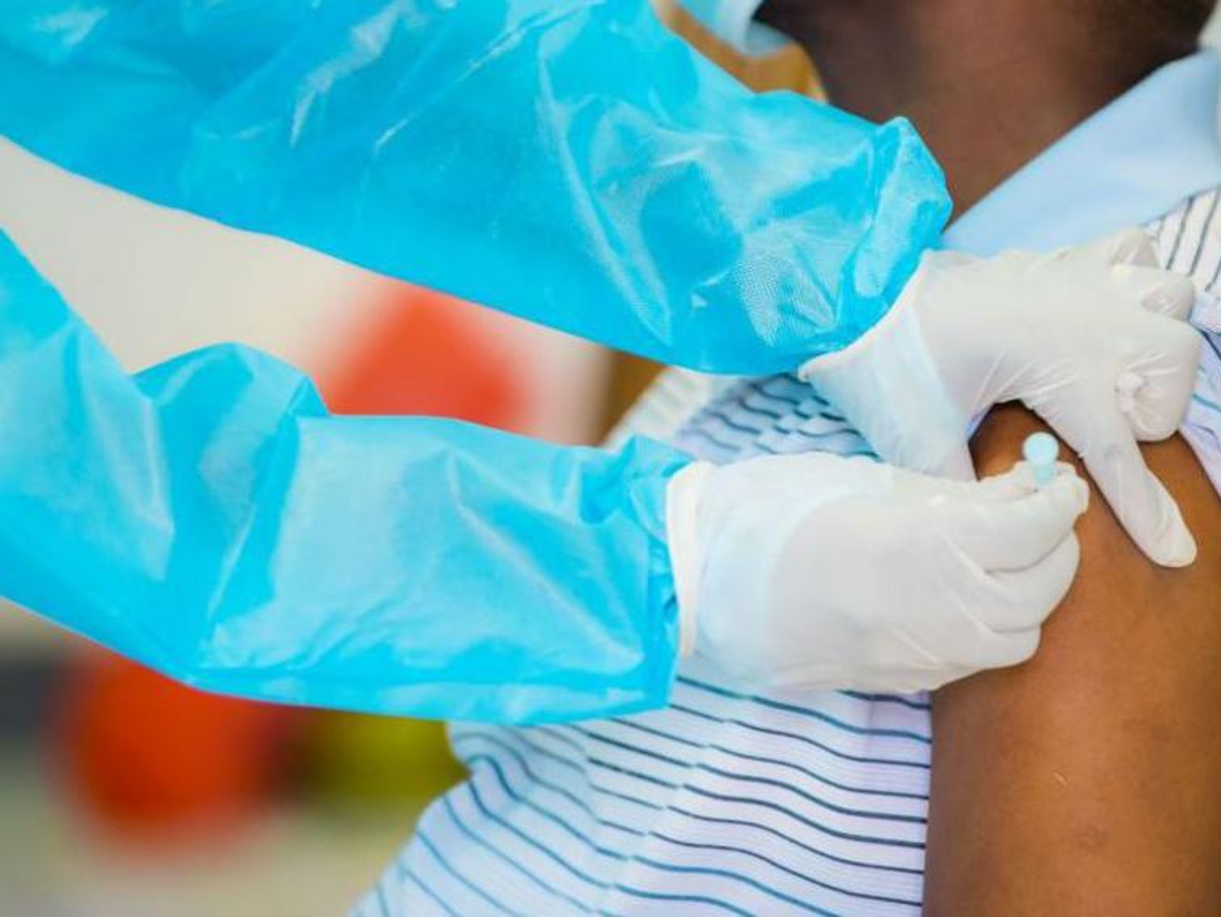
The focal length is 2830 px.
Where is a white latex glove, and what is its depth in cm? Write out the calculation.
Pixel: (867, 567)
Opposite edges: (674, 571), (1076, 567)
Apparent size = sqrt((1076 - 674)^2 + (571 - 567)^2) = 402 px
Actual size: about 12.5 cm
Distance from the camera = focal length * actual size / apparent size = 2830 * 12.5 / 402 = 88.0 cm
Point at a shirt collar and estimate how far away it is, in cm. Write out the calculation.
Pixel: (1108, 167)
Opposite edges: (952, 248), (1216, 101)
Apparent size = sqrt((1216 - 952)^2 + (248 - 101)^2) = 302 px
Actual size: about 10.6 cm
Distance from the camera = focal length * actual size / apparent size = 2830 * 10.6 / 302 = 99.3 cm
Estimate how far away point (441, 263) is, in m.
0.929
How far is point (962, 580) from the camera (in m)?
0.874
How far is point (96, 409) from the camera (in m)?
0.873
